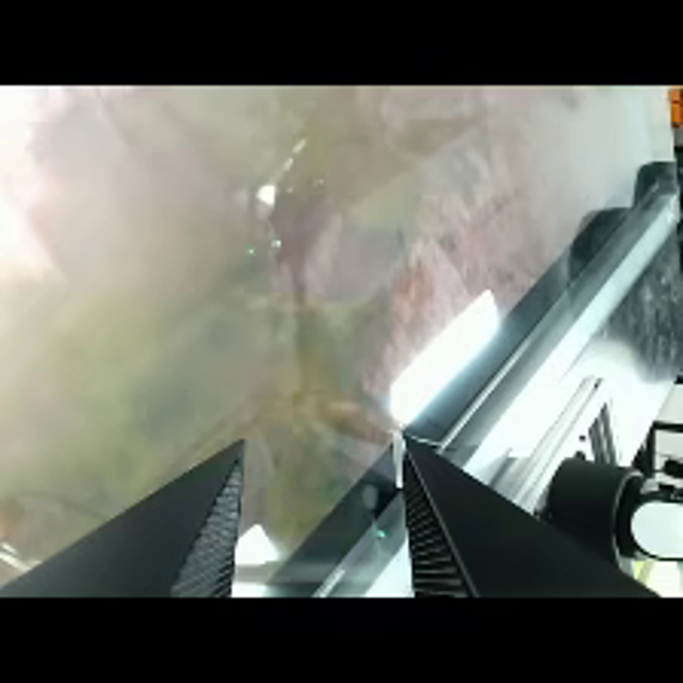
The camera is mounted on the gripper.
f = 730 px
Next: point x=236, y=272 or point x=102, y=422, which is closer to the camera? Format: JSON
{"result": "point x=102, y=422"}
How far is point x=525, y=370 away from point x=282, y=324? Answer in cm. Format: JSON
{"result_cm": 36.4}
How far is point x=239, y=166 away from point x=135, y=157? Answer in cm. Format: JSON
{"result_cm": 7.4}
